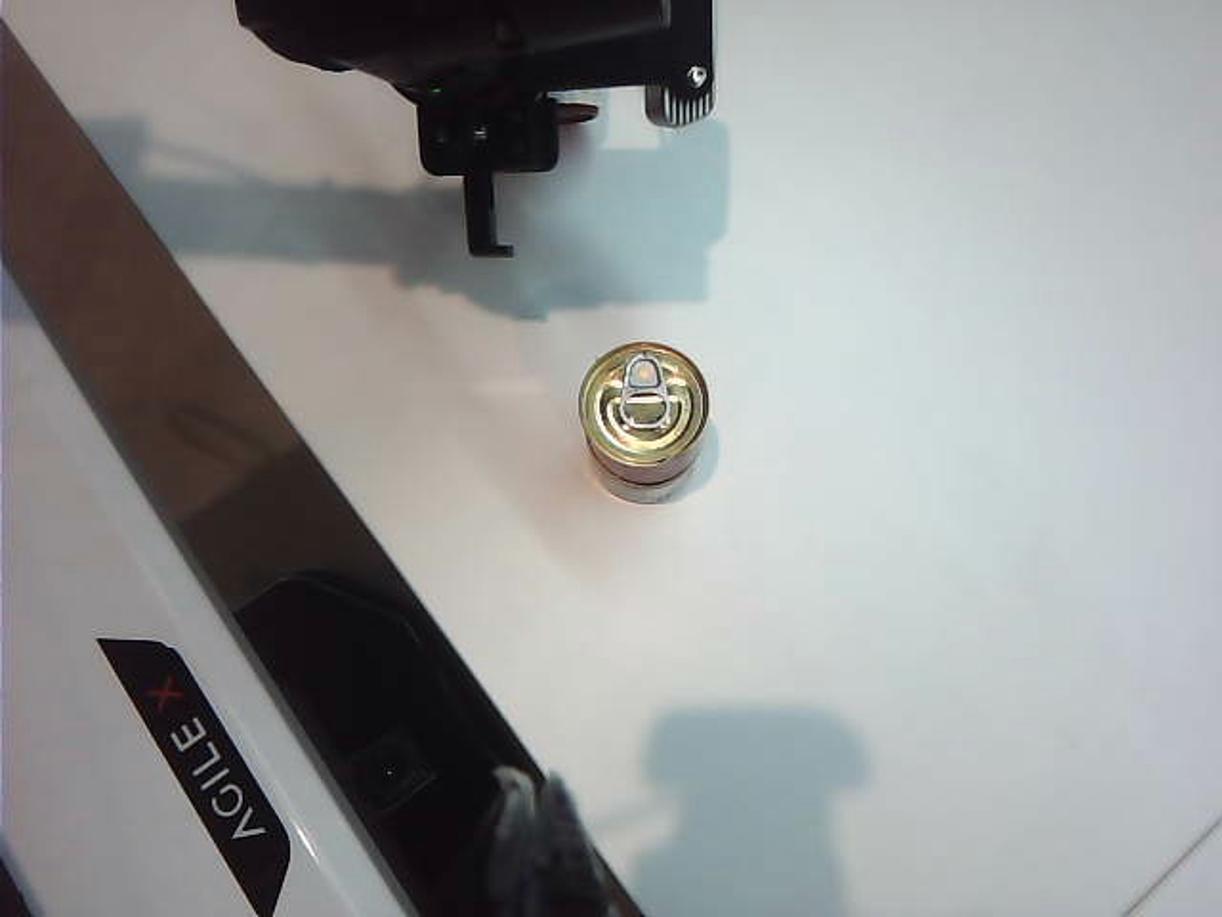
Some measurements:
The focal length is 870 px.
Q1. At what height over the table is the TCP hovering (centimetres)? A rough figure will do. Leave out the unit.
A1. 31

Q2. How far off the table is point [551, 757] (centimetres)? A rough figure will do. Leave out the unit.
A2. 0

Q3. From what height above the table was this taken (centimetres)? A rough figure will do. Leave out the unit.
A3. 41

